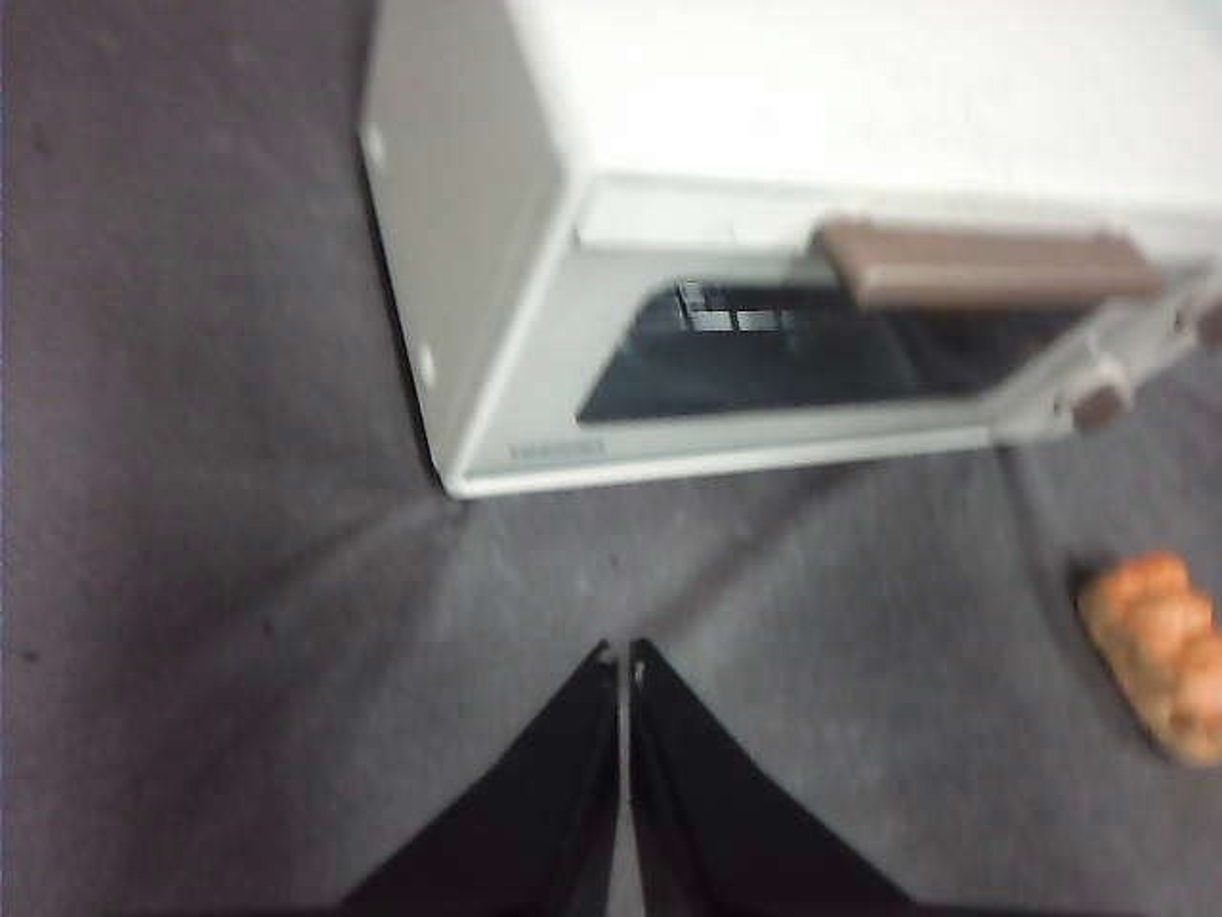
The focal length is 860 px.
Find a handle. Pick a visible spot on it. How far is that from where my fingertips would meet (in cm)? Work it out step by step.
Where the fingertips would meet: pixel (632, 668), depth ≈ 12.3 cm
Handle: pixel (892, 268), depth ≈ 24.4 cm
Ahead = object depth - fingertip depth = 24.4 - 12.3 = 12.1 cm
Right of the fingertips ≈ 7.4 cm
Down from the fingertips ≈ -8.3 cm
Total distance = sqrt(ahead^2 + right^2 + down^2) = sqrt(12.1^2 + 7.4^2 + (-8.3)^2) = 16.4 cm
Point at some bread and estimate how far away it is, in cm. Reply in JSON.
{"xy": [1148, 619], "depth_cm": 43.9}
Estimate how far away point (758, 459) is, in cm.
41.0
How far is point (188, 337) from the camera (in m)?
0.372
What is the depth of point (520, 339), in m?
0.265
